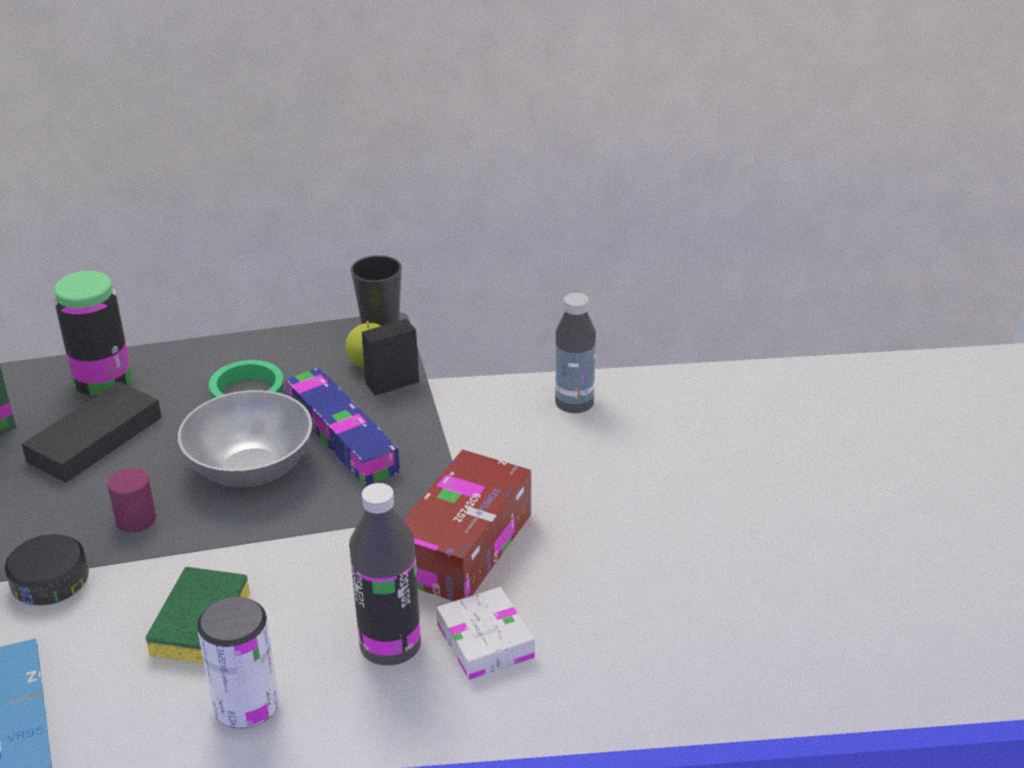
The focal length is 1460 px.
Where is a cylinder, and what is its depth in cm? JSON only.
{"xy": [131, 500], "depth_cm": 165.7}
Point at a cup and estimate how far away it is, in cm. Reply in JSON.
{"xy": [377, 288], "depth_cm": 193.6}
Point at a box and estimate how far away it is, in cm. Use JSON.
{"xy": [485, 633], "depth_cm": 151.0}
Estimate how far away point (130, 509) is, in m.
1.664
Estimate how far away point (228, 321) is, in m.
2.268
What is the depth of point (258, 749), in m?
1.424
